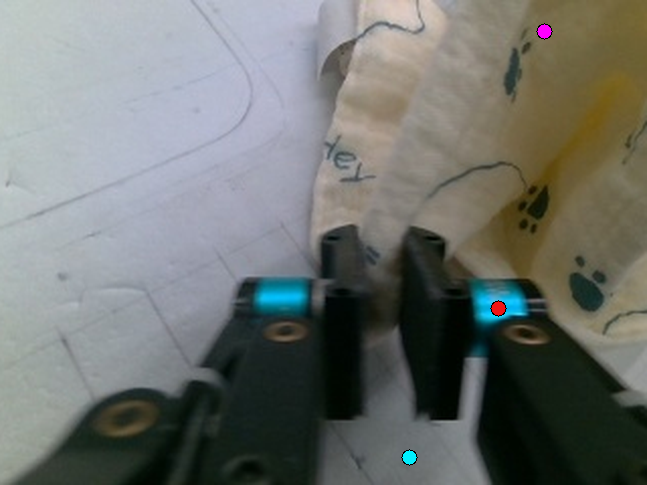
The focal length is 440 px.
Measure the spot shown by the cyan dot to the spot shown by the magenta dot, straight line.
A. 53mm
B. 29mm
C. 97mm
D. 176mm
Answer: C
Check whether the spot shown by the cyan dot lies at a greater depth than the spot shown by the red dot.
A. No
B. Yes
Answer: B
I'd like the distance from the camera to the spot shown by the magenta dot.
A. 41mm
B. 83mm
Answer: B
